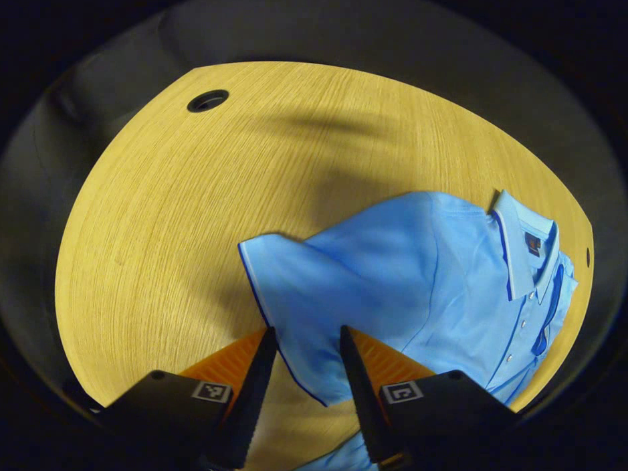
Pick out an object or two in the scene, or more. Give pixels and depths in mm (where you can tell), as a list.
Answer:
- light blue polo shirt (415,284): 138 mm
- pale wooden table (180,217): 155 mm
- small dark neck label (533,244)

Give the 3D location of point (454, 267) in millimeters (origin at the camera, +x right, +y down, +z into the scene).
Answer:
(108, 27, 137)

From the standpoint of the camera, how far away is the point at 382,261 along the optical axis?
0.469ft

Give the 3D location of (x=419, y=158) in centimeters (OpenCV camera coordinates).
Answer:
(10.2, -8.5, 17.6)

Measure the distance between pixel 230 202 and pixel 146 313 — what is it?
136 mm

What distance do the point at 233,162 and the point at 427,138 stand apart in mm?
199

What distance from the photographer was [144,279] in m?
0.14

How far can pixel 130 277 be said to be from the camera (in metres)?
0.14

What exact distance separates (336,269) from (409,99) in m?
0.26

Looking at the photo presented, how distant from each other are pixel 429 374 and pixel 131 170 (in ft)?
1.06

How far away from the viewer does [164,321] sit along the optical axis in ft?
0.44

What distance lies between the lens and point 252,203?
0.16m

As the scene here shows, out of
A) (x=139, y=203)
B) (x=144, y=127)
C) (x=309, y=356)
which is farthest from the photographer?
(x=144, y=127)

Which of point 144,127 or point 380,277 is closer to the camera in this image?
point 380,277

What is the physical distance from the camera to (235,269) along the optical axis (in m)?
0.15

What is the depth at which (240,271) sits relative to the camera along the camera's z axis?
14.6 centimetres

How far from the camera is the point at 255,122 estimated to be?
0.18 meters

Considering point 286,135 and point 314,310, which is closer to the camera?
point 314,310
